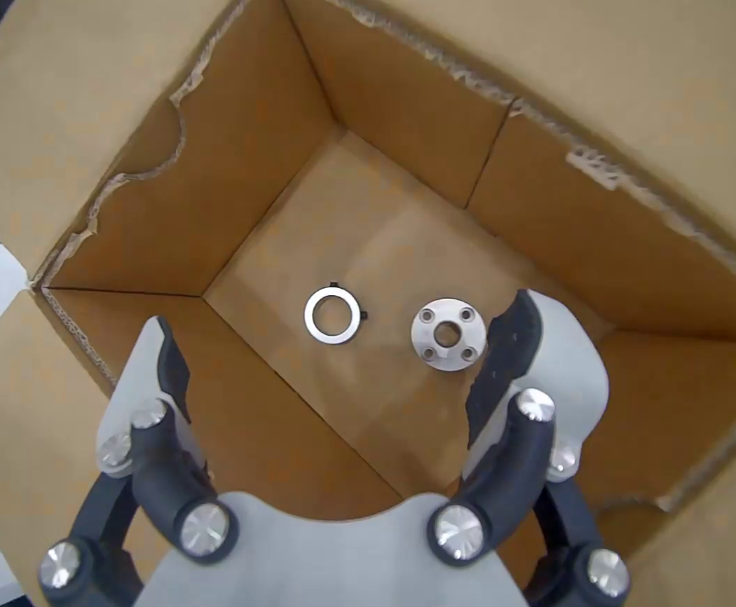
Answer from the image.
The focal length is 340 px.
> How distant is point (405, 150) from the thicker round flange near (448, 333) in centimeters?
14.8 centimetres
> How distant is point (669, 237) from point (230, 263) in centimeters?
31.8 centimetres
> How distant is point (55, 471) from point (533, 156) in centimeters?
29.2 centimetres
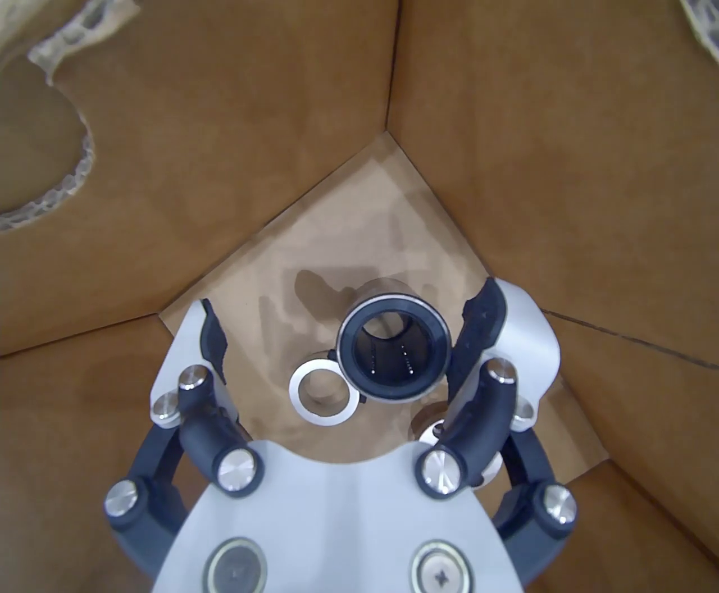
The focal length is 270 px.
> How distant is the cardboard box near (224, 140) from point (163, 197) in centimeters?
3.1 centimetres
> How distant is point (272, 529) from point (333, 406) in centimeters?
14.8 centimetres
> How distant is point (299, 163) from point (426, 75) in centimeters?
7.0 centimetres
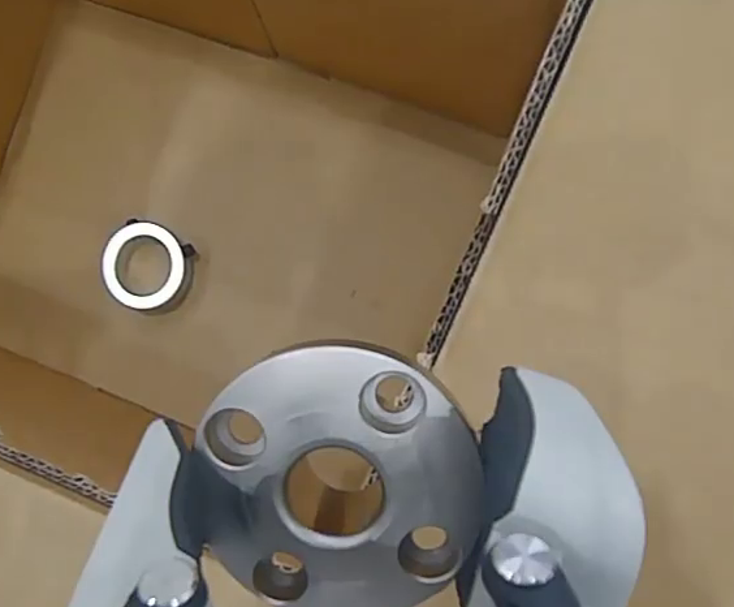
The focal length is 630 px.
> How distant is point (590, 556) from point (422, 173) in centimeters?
30.5 centimetres
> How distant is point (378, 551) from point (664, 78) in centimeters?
16.2 centimetres
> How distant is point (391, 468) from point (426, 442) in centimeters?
0.8 centimetres
